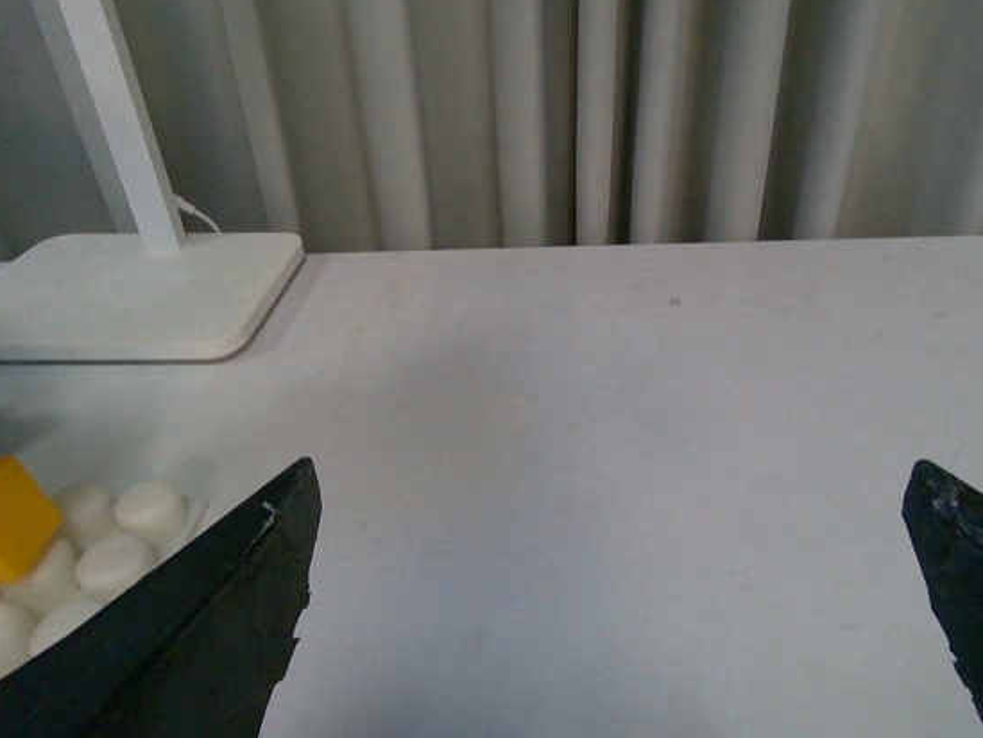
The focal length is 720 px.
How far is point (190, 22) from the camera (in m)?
0.540
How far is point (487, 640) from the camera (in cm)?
27.6
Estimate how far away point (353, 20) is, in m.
0.518
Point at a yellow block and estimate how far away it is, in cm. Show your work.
Position in the image: (11, 518)
Endpoints: (13, 459), (13, 579)
Size in pixels = 579 - 459 = 120 px
True size ~ 4.3 cm
Distance = focal length * true size / size in pixels = 720 * 4.3 / 120 = 25.8 cm
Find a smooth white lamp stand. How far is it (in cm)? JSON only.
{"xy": [154, 294], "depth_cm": 48.2}
